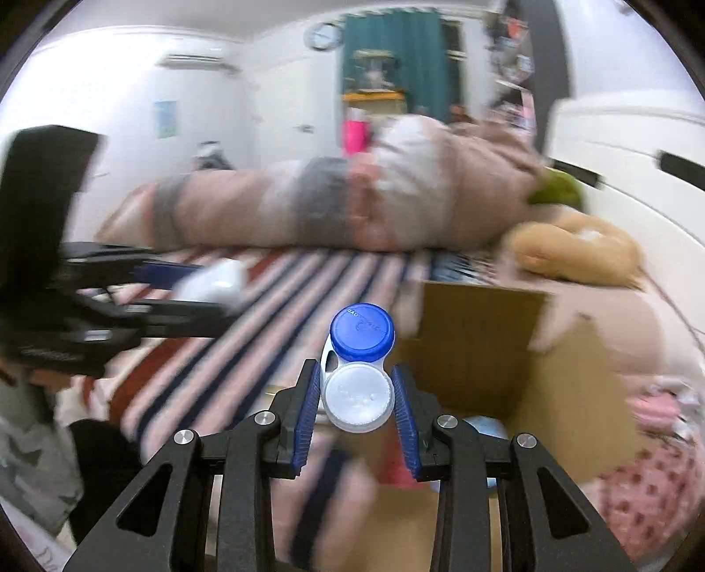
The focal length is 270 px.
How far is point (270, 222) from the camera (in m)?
0.694
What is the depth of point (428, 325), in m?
0.260
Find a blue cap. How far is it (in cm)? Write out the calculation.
Pixel: (361, 330)
Edges: (330, 332), (394, 332)
Size in pixels = 394 - 330 = 64 px
Physical size ≈ 2.8 cm
Distance = focal length × physical size / size in pixels = 270 × 2.8 / 64 = 11.8 cm
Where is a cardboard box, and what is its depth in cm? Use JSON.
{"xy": [468, 354], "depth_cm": 26.1}
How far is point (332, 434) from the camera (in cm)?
28.9
